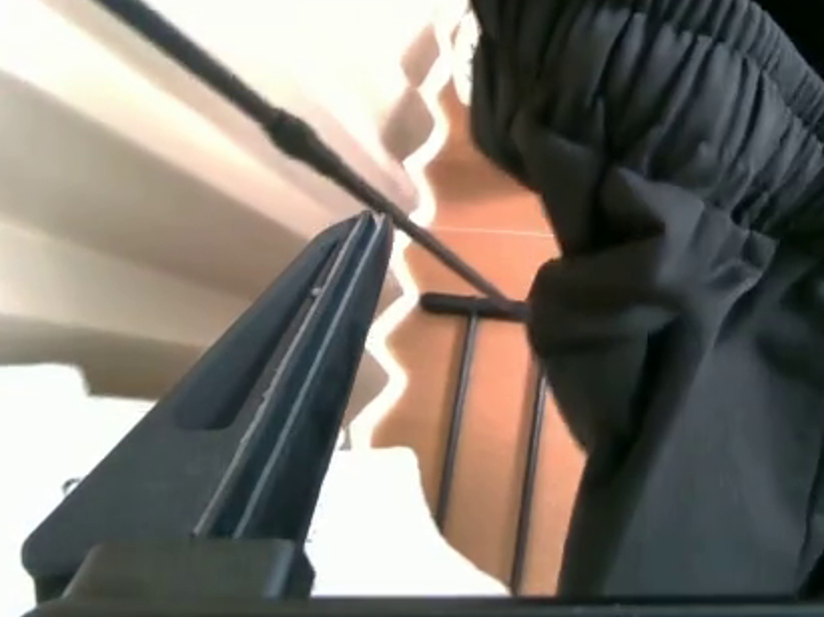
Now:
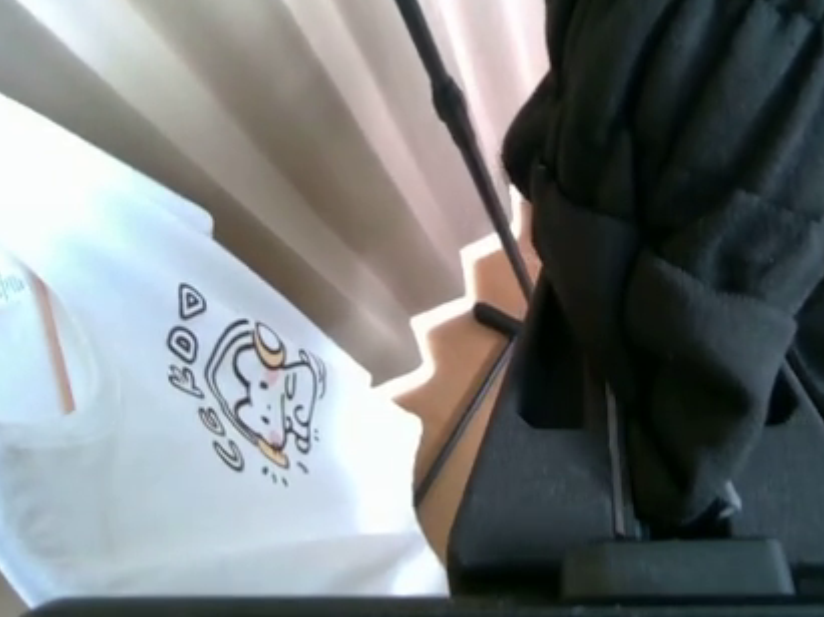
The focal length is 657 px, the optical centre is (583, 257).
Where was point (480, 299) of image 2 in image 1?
[424, 290]
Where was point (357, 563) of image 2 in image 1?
out of view
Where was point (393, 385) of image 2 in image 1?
[366, 417]
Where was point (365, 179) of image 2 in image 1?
[244, 233]
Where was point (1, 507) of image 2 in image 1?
out of view
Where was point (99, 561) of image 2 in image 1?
out of view
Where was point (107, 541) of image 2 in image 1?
out of view
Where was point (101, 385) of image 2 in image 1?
out of view
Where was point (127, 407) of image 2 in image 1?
out of view
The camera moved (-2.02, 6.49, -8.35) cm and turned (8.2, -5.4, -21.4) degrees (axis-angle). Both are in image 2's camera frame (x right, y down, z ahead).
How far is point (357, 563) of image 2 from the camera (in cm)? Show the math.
Same point in image 1: out of view, so can't triangulate
Depth by eye ≈ 55.0 cm
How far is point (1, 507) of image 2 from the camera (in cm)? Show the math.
Same point in image 1: out of view, so can't triangulate
Depth by eye ≈ 29.1 cm
